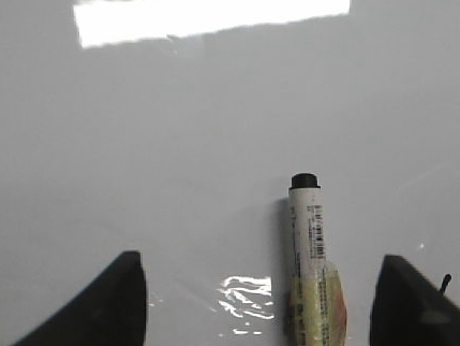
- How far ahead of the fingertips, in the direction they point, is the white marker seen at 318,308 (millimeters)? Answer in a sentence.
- In the gripper's forward direction, the gap from the tips to the white marker seen at 318,308 measures 110 millimeters.
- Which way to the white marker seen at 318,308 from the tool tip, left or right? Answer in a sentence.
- Aligning the TCP with the white marker seen at 318,308 requires a shift to the right.
